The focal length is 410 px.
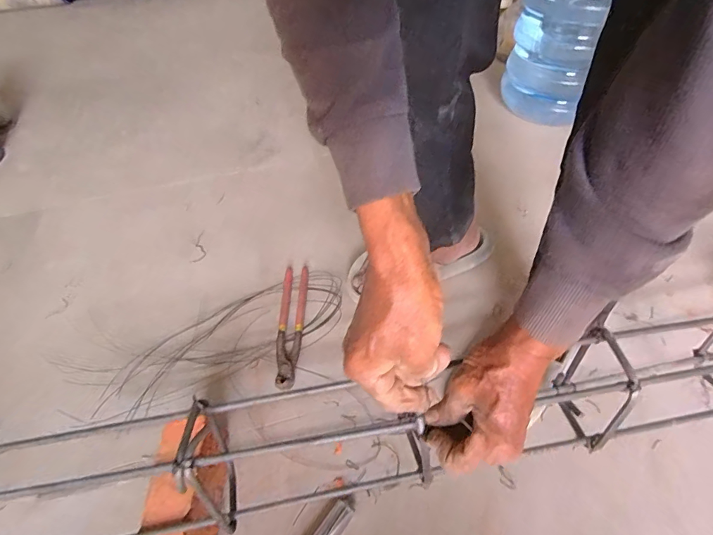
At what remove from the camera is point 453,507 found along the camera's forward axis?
500mm

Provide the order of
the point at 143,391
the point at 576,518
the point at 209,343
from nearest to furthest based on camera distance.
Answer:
the point at 576,518
the point at 143,391
the point at 209,343

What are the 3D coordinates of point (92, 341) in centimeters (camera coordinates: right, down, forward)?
(-40.5, 11.4, 65.1)

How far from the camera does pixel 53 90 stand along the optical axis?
118.1 cm

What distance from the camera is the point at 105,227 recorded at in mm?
845

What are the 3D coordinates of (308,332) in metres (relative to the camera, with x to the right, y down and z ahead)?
(-0.077, 0.106, 0.673)

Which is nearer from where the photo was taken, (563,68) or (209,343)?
(209,343)

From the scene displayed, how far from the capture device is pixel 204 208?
33.92 inches

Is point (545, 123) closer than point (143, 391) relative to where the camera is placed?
No

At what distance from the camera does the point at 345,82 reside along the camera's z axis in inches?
9.84

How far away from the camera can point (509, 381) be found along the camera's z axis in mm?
306

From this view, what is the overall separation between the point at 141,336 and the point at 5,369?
205 millimetres

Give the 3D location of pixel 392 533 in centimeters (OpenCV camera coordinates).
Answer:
(4.4, 31.8, 49.0)

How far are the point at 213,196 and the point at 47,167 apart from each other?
43.3 centimetres

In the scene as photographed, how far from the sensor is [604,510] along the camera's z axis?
486 mm

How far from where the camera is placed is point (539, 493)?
1.652ft

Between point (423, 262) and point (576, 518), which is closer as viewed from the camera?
point (423, 262)

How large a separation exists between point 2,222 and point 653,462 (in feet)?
3.979

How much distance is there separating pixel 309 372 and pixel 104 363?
0.301 meters

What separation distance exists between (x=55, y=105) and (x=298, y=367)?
107.0 centimetres

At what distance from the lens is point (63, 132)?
42.51 inches

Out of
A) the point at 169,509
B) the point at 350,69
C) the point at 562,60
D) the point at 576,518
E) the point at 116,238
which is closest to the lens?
the point at 350,69

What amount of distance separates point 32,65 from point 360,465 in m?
1.453
